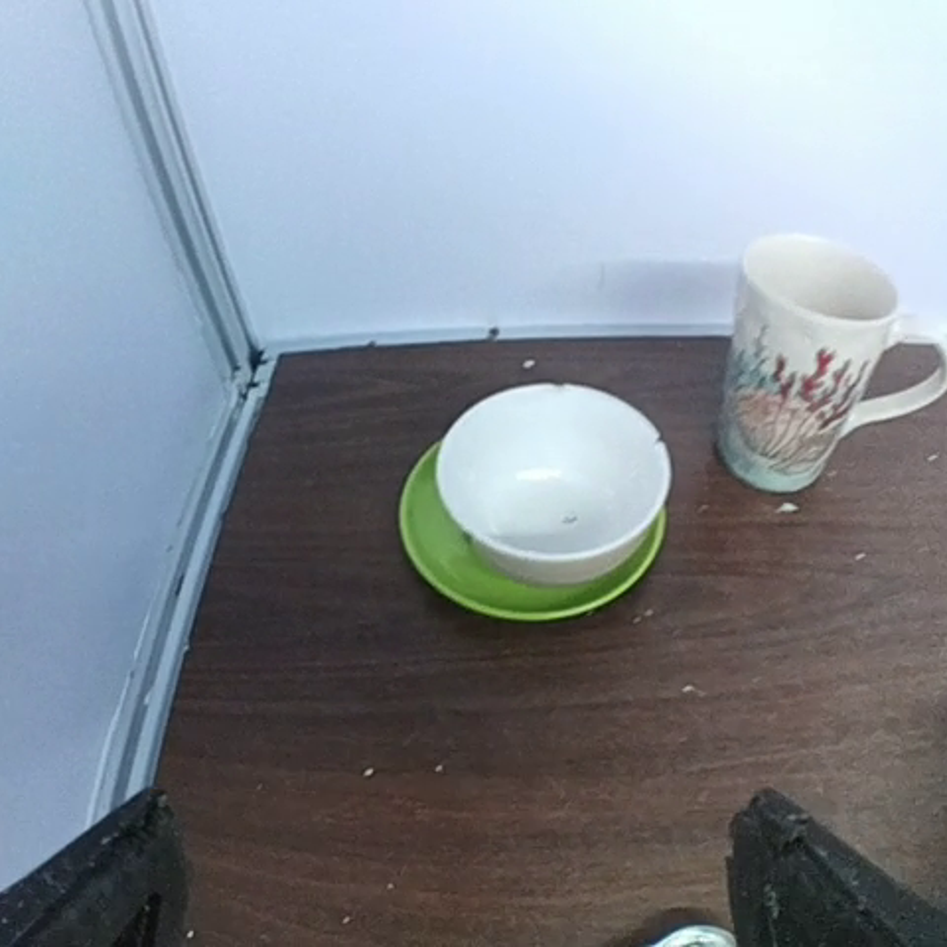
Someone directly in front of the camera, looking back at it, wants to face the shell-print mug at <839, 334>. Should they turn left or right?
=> left
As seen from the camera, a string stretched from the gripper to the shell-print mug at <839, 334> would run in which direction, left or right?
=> right
